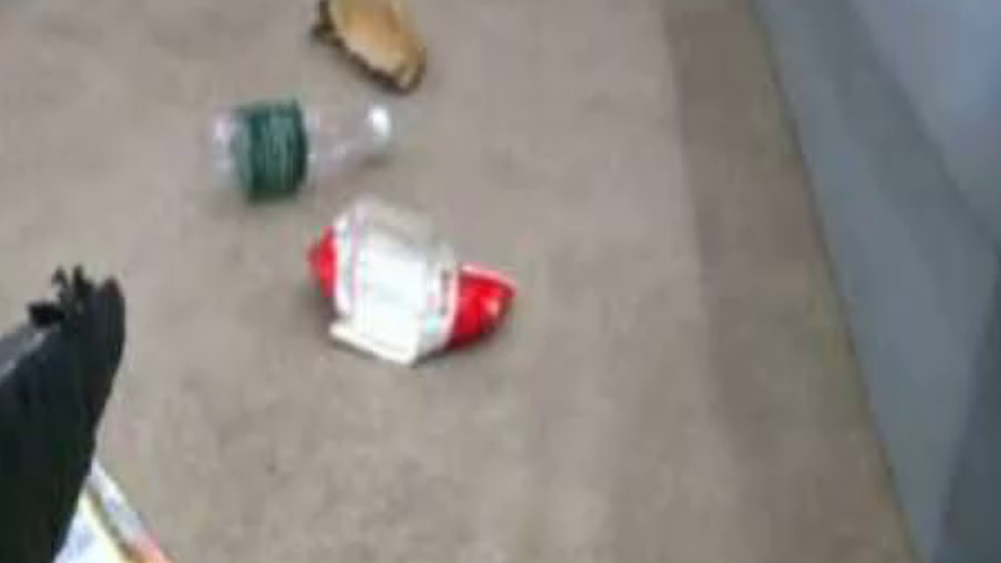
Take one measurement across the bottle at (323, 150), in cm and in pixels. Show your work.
True size ~ 16.8 cm
Edge pixels: (215, 150), (387, 150)
Size in pixels = 387 - 215 = 172 px
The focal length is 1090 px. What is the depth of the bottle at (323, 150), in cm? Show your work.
Distance = focal length * true size / size in pixels = 1090 * 16.8 / 172 = 106.5 cm
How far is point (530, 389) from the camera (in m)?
0.802
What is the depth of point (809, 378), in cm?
82.8
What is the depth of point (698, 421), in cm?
78.2
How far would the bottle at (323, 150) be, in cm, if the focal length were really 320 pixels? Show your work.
Distance = focal length * true size / size in pixels = 320 * 16.8 / 172 = 31.3 cm
